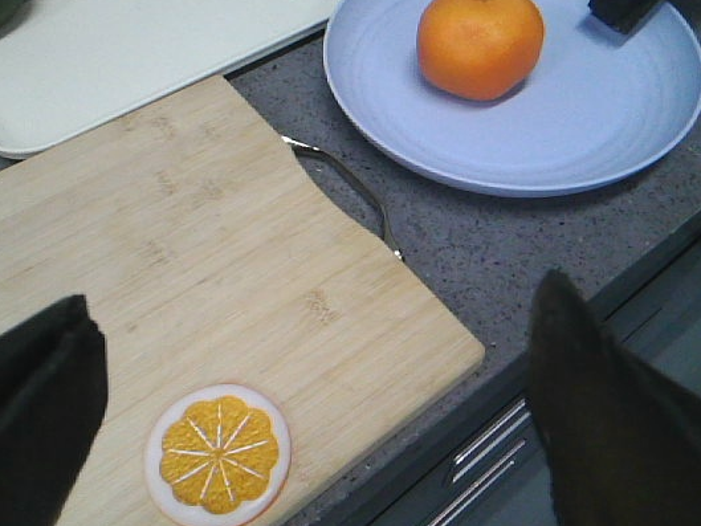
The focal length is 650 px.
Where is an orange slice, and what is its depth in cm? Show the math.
Pixel: (217, 448)
Edges: (145, 457), (289, 457)
Size in pixels = 289 − 145 = 144 px
True size ≈ 5.8 cm
Depth = focal length × true size / size in pixels = 650 × 5.8 / 144 = 26.2 cm
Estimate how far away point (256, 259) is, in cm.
32.4
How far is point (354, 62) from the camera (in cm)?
41.3
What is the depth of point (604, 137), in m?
0.388
